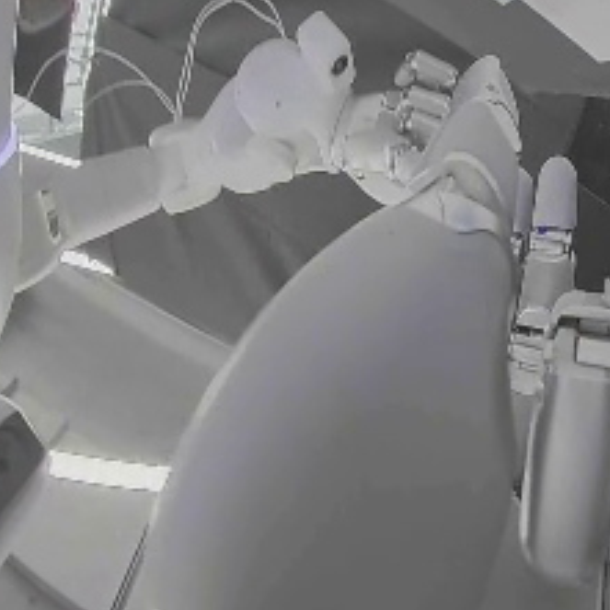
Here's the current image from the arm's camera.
how far away is the spot at (131,1) from the camera in this shot
[centimetres] A rough figure will do. Answer in a sentence. As far as I can tell, the spot at (131,1) is 110 cm from the camera.
For the spot at (258,235) and the spot at (583,103), how much farther from the camera is the first? [centimetres] A rough figure will do. Answer in a sentence. The spot at (258,235) is farther from the camera than the spot at (583,103) by 46 cm.
Work out how much farther the spot at (202,53) lies from the camera than the spot at (597,31) does. [centimetres] A rough figure will do. Answer in a sentence. The range offset of the spot at (202,53) beyond the spot at (597,31) is 86 cm.
Depth of the spot at (120,95) from the viewer? [centimetres] A rough figure will do. Answer in a sentence. Relative to the camera, the spot at (120,95) sits at a depth of 122 cm.
